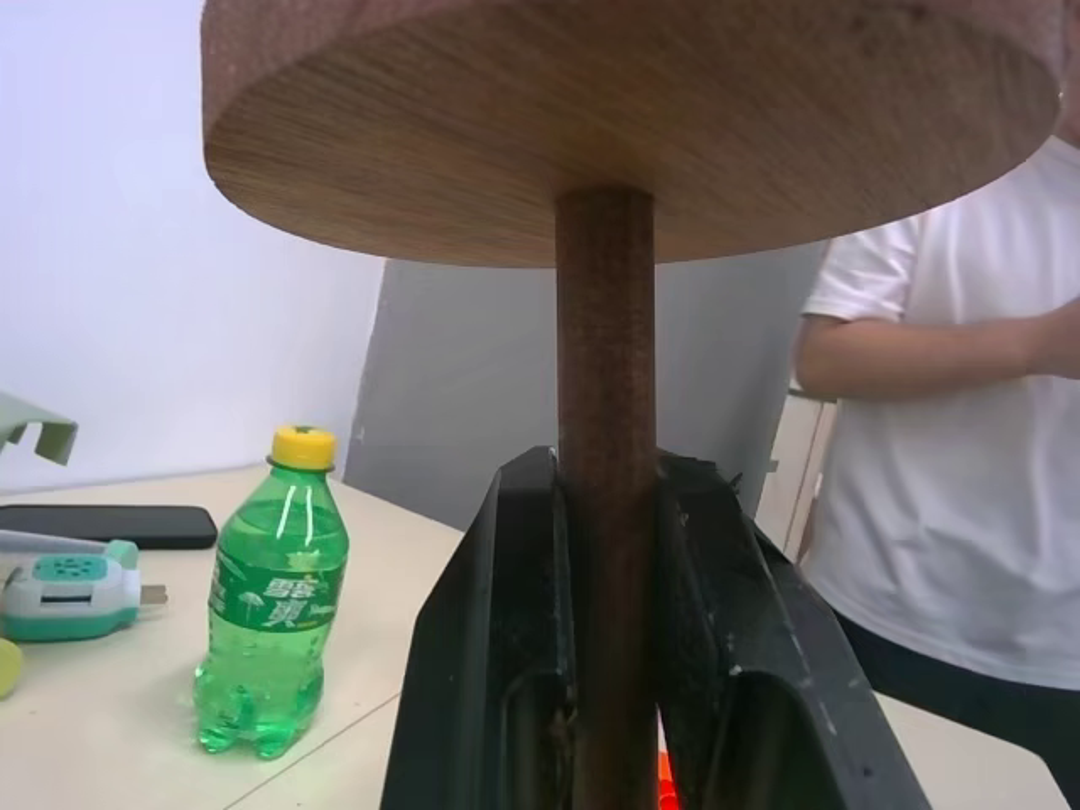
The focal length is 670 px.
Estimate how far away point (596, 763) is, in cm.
8.1
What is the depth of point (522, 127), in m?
0.065
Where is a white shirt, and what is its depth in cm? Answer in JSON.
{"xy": [947, 475], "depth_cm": 69.4}
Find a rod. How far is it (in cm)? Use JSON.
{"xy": [604, 340], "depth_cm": 8.1}
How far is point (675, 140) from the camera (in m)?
0.068
